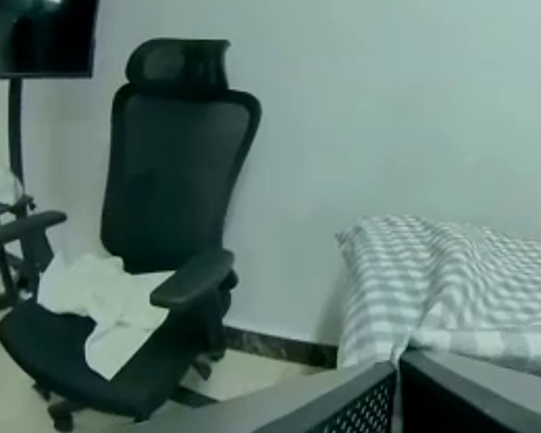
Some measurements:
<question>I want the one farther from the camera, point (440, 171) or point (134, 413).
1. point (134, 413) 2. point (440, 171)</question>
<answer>2. point (440, 171)</answer>
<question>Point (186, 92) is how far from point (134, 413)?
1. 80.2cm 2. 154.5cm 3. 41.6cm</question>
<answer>1. 80.2cm</answer>
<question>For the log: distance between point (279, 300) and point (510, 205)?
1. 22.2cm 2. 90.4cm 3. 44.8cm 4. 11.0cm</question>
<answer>2. 90.4cm</answer>
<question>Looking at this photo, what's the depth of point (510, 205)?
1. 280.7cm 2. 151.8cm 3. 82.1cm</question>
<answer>3. 82.1cm</answer>
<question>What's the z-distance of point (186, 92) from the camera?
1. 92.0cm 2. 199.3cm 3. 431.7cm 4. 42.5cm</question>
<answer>1. 92.0cm</answer>
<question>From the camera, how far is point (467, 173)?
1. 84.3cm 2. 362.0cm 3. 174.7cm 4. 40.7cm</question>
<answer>1. 84.3cm</answer>
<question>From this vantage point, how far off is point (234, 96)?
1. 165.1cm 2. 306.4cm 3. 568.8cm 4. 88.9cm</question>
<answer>4. 88.9cm</answer>
